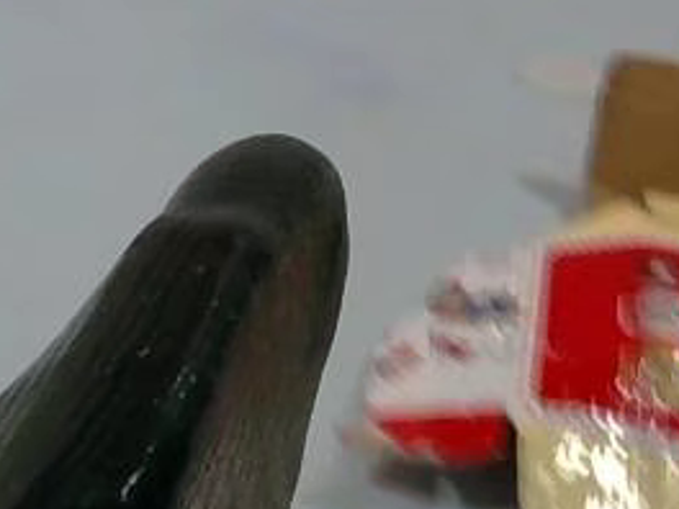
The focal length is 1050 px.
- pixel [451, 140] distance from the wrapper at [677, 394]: 0.190 metres
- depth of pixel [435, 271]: 0.357 metres
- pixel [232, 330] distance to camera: 0.071 metres
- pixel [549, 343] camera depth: 0.293 metres
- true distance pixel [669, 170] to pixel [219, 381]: 0.341 metres
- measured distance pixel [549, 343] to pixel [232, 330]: 0.233 metres
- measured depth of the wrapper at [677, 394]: 0.276 metres
